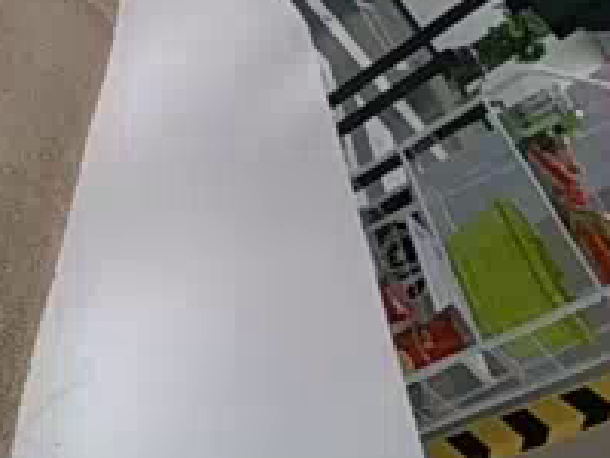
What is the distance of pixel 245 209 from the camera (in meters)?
0.504

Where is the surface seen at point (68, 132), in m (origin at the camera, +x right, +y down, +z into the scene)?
(-0.131, -0.053, 0.349)

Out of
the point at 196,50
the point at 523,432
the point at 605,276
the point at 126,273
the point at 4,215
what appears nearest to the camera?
the point at 4,215

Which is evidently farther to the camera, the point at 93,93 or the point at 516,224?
the point at 516,224

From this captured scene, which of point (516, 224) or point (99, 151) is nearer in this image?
point (99, 151)

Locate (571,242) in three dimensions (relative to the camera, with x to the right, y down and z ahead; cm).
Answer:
(58.5, 2.7, 158.1)

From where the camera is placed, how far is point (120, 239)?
1.148ft

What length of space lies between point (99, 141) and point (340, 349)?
0.819 feet

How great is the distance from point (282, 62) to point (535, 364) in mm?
1177

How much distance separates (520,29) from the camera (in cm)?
1013.8

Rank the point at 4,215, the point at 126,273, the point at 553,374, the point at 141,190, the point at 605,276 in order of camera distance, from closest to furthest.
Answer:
the point at 4,215, the point at 126,273, the point at 141,190, the point at 605,276, the point at 553,374

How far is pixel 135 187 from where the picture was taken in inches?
15.32

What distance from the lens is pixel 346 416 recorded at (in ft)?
1.544

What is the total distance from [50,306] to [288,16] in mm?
758

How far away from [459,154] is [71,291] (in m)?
2.097

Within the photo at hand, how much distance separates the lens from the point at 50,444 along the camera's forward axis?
0.813ft

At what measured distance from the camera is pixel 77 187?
0.338m

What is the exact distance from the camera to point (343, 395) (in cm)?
48.4

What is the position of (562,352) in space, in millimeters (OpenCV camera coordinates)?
(619, 298, 1749)

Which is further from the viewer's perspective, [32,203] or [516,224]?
[516,224]

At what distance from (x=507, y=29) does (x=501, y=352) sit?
9436mm

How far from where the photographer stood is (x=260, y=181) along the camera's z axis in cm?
55.7

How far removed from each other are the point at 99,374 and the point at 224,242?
0.172m
